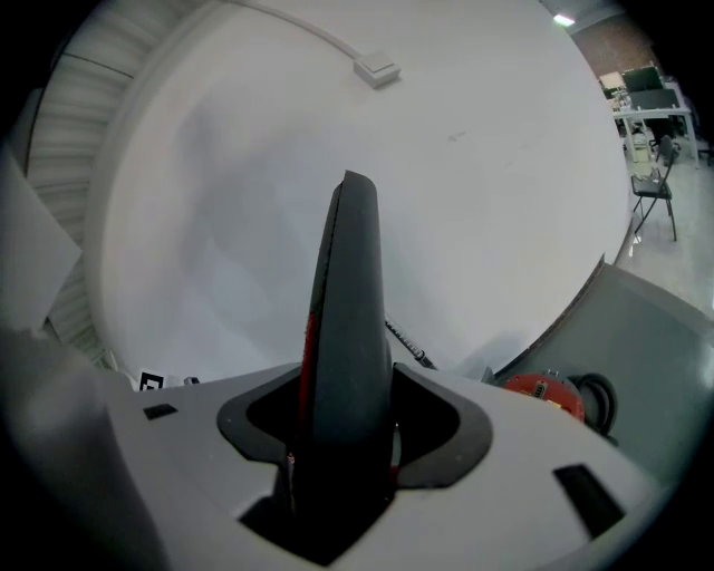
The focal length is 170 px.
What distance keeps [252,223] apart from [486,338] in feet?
3.02

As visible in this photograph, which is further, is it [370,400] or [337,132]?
[337,132]

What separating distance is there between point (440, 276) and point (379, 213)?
253 mm

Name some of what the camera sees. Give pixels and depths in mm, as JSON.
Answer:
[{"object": "black floor nozzle", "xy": [347, 325], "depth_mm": 94}]

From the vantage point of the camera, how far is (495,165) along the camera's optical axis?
1.154 ft

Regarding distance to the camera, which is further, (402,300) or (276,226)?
(402,300)

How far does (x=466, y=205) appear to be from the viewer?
40.0 cm

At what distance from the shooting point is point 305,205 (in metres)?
0.40

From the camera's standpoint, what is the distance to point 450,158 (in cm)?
35.5

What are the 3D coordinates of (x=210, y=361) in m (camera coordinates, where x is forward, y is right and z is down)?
(0.598, -0.691, 0.369)

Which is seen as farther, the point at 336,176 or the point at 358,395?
the point at 336,176

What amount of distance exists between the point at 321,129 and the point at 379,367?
503 mm

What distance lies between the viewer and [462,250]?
44.5 cm

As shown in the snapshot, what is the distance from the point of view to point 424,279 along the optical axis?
18.72 inches

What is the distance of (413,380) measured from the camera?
0.08 meters

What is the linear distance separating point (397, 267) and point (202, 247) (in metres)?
0.61

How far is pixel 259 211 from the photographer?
397mm

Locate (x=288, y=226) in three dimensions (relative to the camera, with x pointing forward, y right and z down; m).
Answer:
(0.417, -0.184, -0.150)
